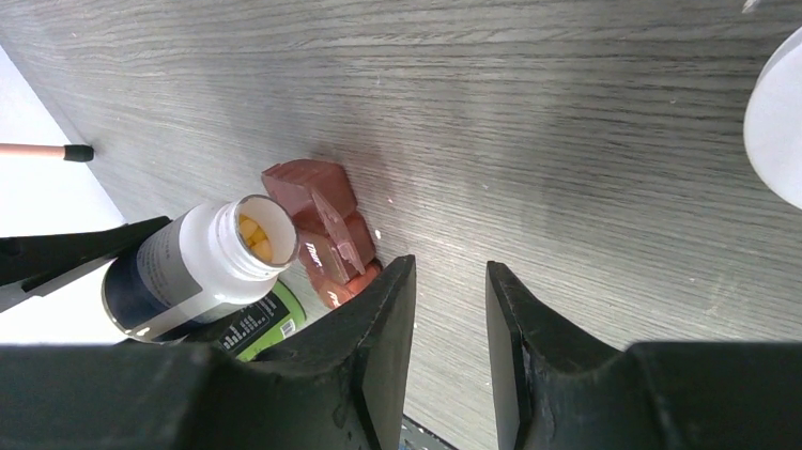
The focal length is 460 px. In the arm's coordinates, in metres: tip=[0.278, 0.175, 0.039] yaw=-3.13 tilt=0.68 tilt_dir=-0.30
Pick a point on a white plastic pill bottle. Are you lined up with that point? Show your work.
White plastic pill bottle: pixel (194, 274)
Where the gripper would land if lowered straight down: (496, 223)
Gap right in the image ≈ -0.098 m
Gap up in the image ≈ -0.031 m
Image right, in the arm's axes = (cos(yaw), sin(yaw)) = (cos(-3.13), sin(-3.13)) = (-1.000, -0.012)
Image up, in the arm's axes = (-sin(yaw), cos(yaw)) = (0.012, -1.000)
Move = gap right * image right + gap up * image up = -0.098 * (-1.000, -0.012) + (-0.031) * (0.012, -1.000) = (0.098, 0.032) m
New position = tip + move = (0.278, 0.175) + (0.098, 0.032) = (0.376, 0.207) m
Distance to move = sqrt(0.098^2 + 0.032^2) = 0.103 m
Lined up (within 0.02 m)? 0.103 >= 0.02, so no
